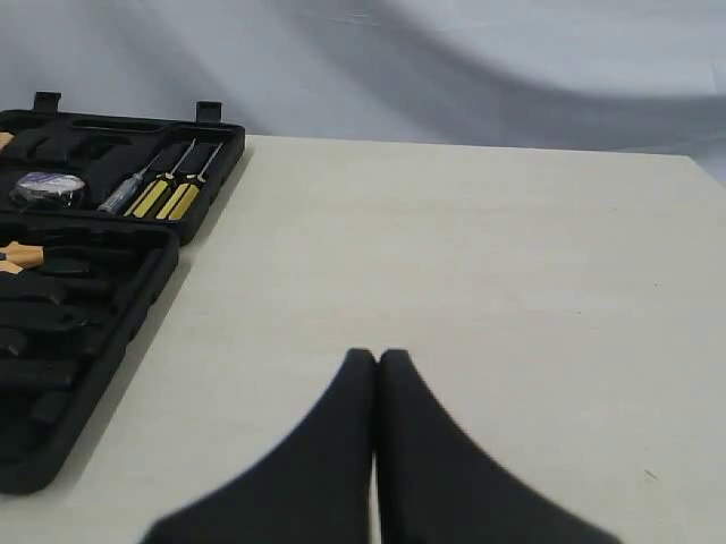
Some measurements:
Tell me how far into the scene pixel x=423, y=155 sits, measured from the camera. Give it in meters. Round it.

0.60 meters

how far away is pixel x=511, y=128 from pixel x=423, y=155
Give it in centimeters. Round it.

20 centimeters

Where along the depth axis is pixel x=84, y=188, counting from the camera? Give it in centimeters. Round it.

43 centimeters

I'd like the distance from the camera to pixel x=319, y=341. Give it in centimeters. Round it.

36 centimeters

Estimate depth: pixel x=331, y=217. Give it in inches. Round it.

19 inches

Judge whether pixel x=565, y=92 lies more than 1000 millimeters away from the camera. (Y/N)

N

